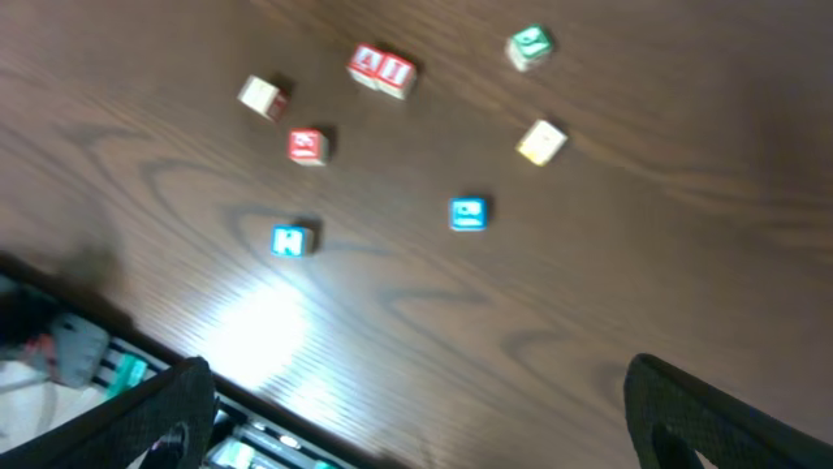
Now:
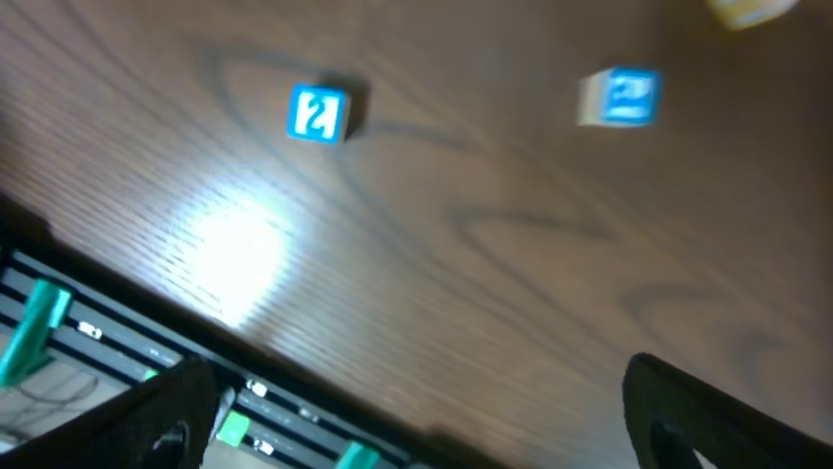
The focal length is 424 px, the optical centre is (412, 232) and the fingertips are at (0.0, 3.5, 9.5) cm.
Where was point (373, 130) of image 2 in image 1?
[328, 247]
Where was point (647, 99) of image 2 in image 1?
[482, 214]
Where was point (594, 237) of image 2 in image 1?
[473, 302]
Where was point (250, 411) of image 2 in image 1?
[253, 442]
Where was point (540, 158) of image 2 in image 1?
[430, 254]
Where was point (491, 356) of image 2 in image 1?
[419, 394]
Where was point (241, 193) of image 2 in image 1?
[250, 292]
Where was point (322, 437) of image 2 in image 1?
[300, 459]
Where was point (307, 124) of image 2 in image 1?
[283, 248]
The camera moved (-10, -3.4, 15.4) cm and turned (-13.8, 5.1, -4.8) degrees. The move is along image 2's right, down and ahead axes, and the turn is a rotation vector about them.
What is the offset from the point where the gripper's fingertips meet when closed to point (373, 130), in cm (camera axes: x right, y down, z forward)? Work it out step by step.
In image 1: (328, 247)
Lens distortion: small
With the camera's turn undone = (328, 247) rotated by (13.8, -5.1, 4.8) degrees = (289, 134)
Disparity in x = 289 − 373 = -84 px
Pixels from centre = 289 − 412 = -123 px
Depth = (focal length × move right − pixels from centre × move ahead) ÷ disparity = (424 × (-10) − (-123) × 15.4) ÷ (-84) = (-4240 − (-1894.2)) ÷ (-84) = -2345.8 ÷ (-84) = 27.9 cm
Right of the camera = (x − centre x) × depth ÷ focal length = (373 − 412) × 27.9 ÷ 424 = -2.6 cm
Down from the camera = (y − centre y) × depth ÷ focal length = (130 − 232) × 27.9 ÷ 424 = -6.7 cm
From the fingertips = (right, down, depth) − fingertips = (-2.6, -6.7, 27.9) − (0.0, 3.5, 9.5) = (-2.6, -10.2, 18.4) cm
Would the fingertips close on that exact spot? no
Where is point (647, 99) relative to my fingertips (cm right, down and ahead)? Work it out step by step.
In image 1: (482, 214)
Lens distortion: small
With the camera's turn undone = (482, 214) rotated by (13.8, -5.1, 4.8) degrees = (451, 114)
Disparity in x = 451 − 647 = -196 px
Pixels from centre = 451 − 412 = 39 px
Depth = (focal length × move right − pixels from centre × move ahead) ÷ disparity = (424 × (-10) − 39 × 15.4) ÷ (-196) = (-4240 − 600.6) ÷ (-196) = -4840.6 ÷ (-196) = 24.7 cm
Right of the camera = (x − centre x) × depth ÷ focal length = (647 − 412) × 24.7 ÷ 424 = 13.7 cm
Down from the camera = (y − centre y) × depth ÷ focal length = (99 − 232) × 24.7 ÷ 424 = -7.7 cm
From the fingertips = (right, down, depth) − fingertips = (13.7, -7.7, 24.7) − (0.0, 3.5, 9.5) = (13.7, -11.2, 15.2) cm
Would the fingertips close on that exact spot? no
